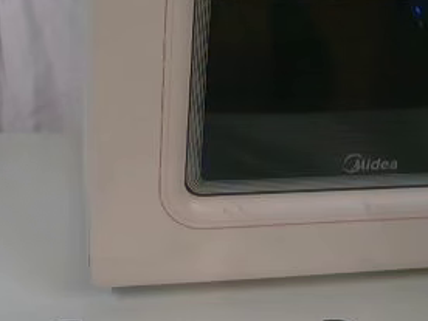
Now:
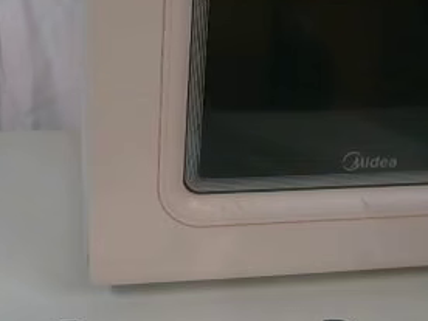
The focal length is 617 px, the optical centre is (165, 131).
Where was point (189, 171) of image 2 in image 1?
[191, 173]
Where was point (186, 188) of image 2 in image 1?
[188, 190]
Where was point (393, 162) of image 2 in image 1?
[394, 164]
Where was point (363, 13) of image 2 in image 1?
[364, 15]
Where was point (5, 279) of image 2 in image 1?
[7, 281]
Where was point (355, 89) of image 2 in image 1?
[357, 91]
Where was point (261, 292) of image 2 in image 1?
[262, 294]
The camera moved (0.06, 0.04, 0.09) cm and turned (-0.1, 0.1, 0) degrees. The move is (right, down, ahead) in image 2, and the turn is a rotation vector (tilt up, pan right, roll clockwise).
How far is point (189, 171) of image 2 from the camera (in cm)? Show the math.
In image 1: (191, 173)
Lens distortion: small
Without the rotation = (191, 173) rotated by (0.1, -0.1, 0) degrees = (190, 172)
Disparity in x = 190 - 189 = 1 px, too small to triangulate
Depth ≈ 34.5 cm
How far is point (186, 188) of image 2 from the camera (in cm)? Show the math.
In image 1: (188, 190)
Lens distortion: small
Without the rotation = (188, 190) rotated by (0.1, -0.1, 0) degrees = (187, 189)
Disparity in x = 187 - 186 = 1 px, too small to triangulate
Depth ≈ 35.0 cm
